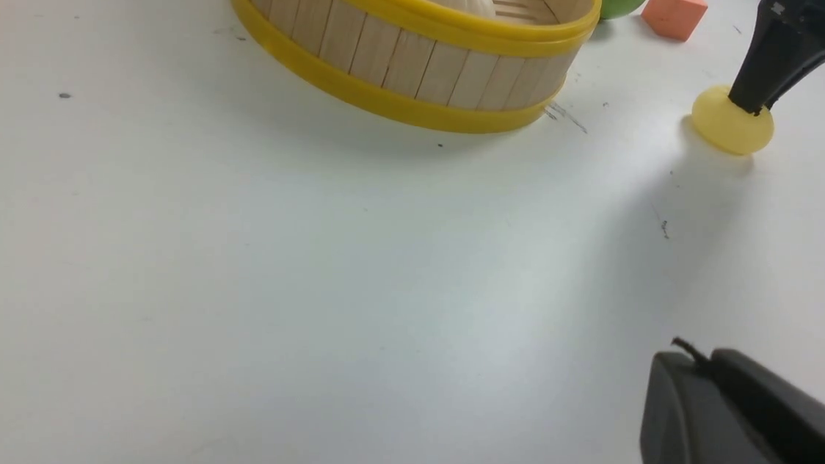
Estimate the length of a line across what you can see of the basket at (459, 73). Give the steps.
Real size ~ 18.1 cm
Edges: (264, 47), (580, 47)
Size in pixels = 580 - 264 = 316 px
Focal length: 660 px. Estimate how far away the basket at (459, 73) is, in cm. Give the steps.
Depth = focal length * real size / size in pixels = 660 * 18.1 / 316 = 37.8 cm
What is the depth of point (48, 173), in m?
0.259
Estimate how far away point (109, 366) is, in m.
0.215
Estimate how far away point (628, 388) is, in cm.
29.1
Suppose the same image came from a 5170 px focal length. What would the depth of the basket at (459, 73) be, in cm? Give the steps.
Depth = focal length * real size / size in pixels = 5170 * 18.1 / 316 = 296.1 cm
